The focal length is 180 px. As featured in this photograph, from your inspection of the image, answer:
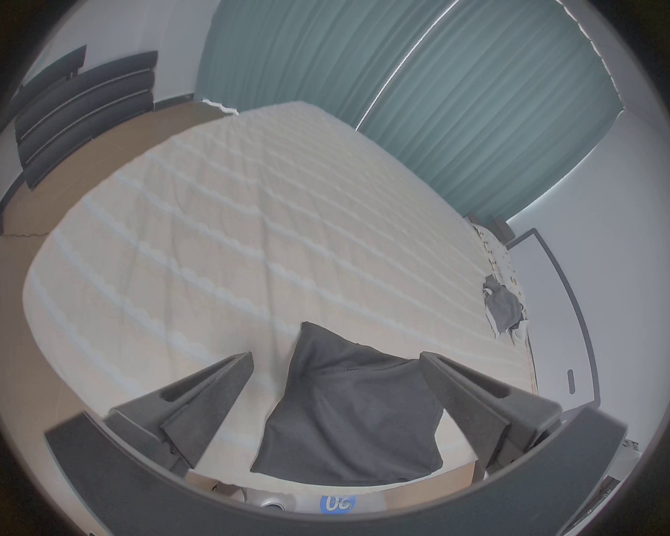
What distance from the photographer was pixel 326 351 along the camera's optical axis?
214 millimetres

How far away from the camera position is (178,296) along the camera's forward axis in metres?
0.179

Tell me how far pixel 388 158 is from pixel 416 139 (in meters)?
0.564

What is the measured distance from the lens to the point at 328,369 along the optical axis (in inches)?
8.08

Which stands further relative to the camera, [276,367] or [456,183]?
[456,183]

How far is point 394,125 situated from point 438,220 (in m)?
0.944

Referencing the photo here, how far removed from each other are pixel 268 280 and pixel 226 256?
2.78 inches

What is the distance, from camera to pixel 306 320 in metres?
0.254

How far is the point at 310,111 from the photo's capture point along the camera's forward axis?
790mm

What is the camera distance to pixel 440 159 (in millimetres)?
1240

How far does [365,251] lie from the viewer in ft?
1.285

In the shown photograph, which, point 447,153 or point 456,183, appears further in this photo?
point 456,183

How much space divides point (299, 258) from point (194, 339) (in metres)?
0.192

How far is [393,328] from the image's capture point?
1.066ft

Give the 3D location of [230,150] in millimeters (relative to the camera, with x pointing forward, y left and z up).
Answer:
(342, 240, 276)

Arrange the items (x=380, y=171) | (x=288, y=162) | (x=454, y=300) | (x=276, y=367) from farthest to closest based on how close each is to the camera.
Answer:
(x=380, y=171) → (x=454, y=300) → (x=288, y=162) → (x=276, y=367)

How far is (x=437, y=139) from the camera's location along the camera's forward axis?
1.127 m

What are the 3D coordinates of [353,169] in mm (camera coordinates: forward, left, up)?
(590, -71, 347)

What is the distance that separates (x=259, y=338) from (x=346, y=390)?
127 mm

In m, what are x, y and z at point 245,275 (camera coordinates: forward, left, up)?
(0.238, 0.122, -0.011)

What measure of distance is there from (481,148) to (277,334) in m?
1.862

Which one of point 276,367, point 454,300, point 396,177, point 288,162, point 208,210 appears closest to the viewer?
point 276,367

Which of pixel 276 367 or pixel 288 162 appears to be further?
pixel 288 162
